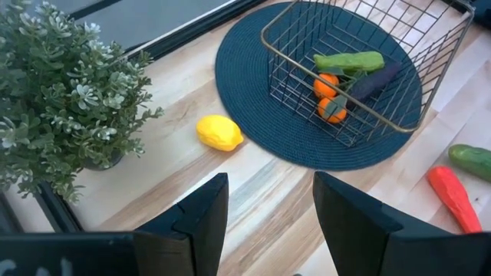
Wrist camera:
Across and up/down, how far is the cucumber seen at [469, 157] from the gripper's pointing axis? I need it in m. The sideways and vertical offset from the gripper's axis to the cucumber seen at [469, 157] is 0.321m to the right and 0.094m down.
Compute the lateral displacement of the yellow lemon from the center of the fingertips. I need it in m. Approximately 0.051m to the left.
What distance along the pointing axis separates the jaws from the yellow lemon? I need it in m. 0.234m ahead.
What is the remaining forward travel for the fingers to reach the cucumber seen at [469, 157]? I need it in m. 0.242m.
